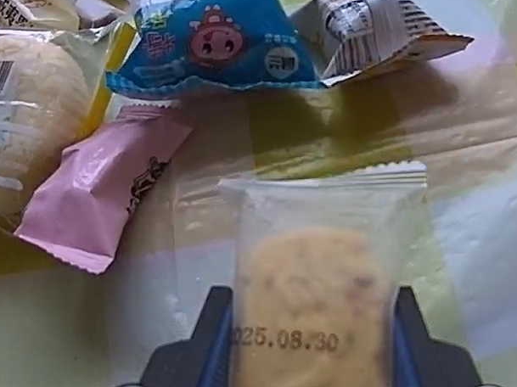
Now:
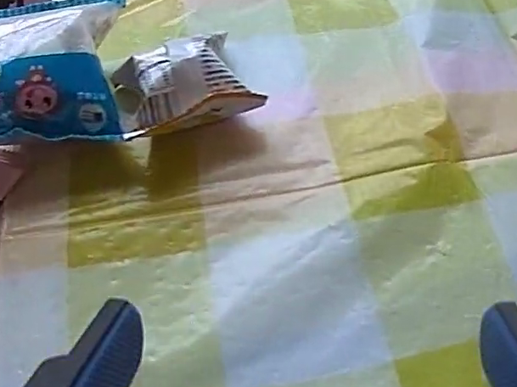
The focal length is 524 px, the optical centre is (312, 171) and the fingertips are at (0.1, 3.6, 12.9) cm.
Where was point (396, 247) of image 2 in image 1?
out of view
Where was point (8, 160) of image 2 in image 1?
[171, 117]
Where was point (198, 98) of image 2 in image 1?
[403, 41]
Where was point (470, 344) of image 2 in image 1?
out of view
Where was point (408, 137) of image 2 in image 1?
out of view
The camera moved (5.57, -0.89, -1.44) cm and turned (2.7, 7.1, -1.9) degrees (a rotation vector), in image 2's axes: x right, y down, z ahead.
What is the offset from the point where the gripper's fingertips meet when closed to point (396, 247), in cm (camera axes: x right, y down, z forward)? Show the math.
Match in image 1: out of view, so can't triangulate
Estimated depth ≈ 19.4 cm
Right of the camera = (x - centre x) · depth / focal length = (396 - 312) · 19.4 / 524 = 3.1 cm
Down from the camera = (y - centre y) · depth / focal length = (247 - 171) · 19.4 / 524 = 2.8 cm
Offset = (right, down, depth) - fingertips = (3.1, 2.8, 19.4) - (0.1, 3.6, 12.9) = (3.0, -0.8, 6.5) cm
If I closed now, would that point be between the fingertips? no
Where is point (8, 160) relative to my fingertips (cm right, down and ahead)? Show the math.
Match in image 1: (171, 117)
Lens distortion: too large to triangulate
Estimated depth ≈ 19.7 cm
Right of the camera ≈ -13.0 cm
Down from the camera ≈ -0.4 cm
Offset = (right, down, depth) - fingertips = (-13.0, -0.4, 19.7) - (0.1, 3.6, 12.9) = (-13.1, -4.0, 6.8) cm
If I closed now, would that point be between the fingertips? no
